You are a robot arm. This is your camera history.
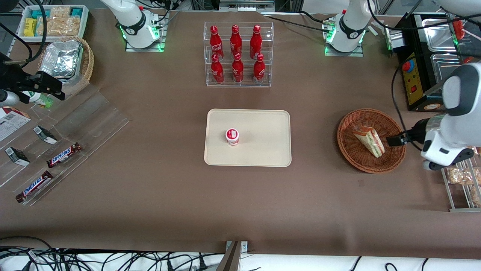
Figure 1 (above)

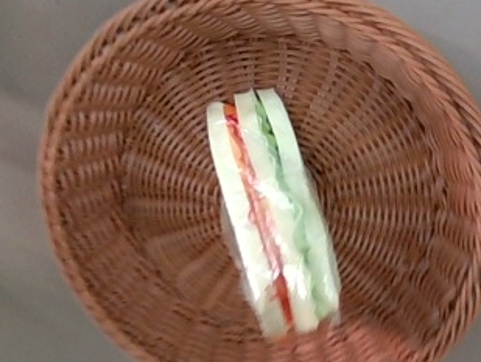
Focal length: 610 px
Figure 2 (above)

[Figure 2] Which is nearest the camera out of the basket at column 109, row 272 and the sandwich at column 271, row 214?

the sandwich

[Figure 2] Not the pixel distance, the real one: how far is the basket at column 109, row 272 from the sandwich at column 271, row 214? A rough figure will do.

roughly 16 cm

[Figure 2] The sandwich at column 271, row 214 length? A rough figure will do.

roughly 15 cm

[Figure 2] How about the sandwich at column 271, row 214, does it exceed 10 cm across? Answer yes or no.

no

